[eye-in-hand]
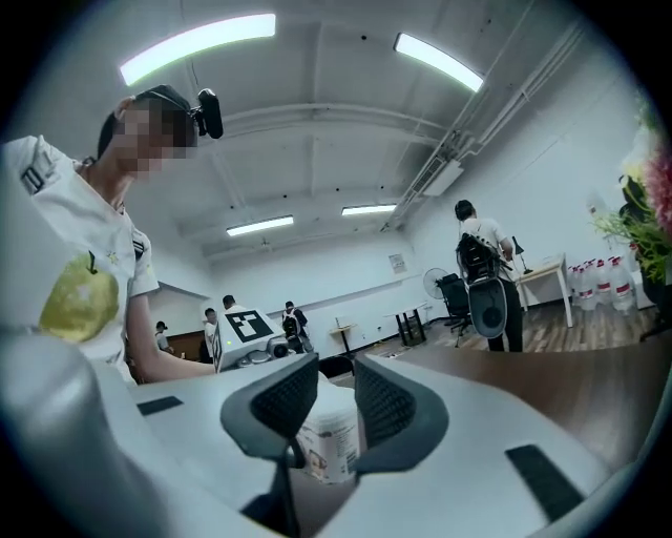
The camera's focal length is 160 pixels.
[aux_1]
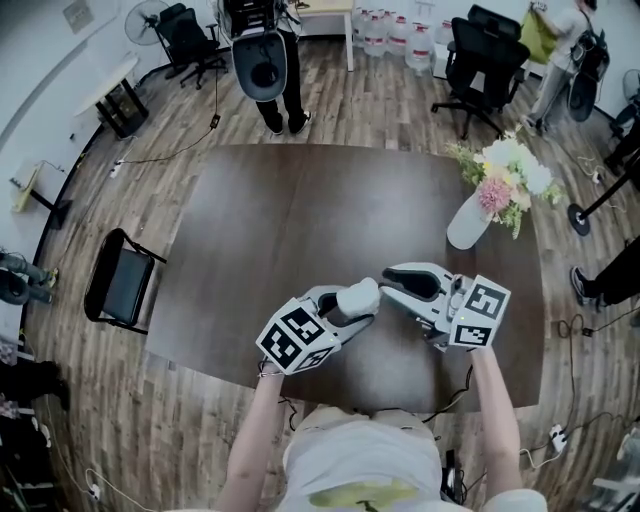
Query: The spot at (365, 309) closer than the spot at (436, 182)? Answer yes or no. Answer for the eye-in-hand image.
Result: no
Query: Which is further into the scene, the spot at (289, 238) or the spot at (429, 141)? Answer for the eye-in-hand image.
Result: spot at (289, 238)
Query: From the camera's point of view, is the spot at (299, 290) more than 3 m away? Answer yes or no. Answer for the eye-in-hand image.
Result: yes
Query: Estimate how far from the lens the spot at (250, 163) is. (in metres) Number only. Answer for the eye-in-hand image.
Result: 1.93
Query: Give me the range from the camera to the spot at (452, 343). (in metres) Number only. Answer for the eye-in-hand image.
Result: 2.15
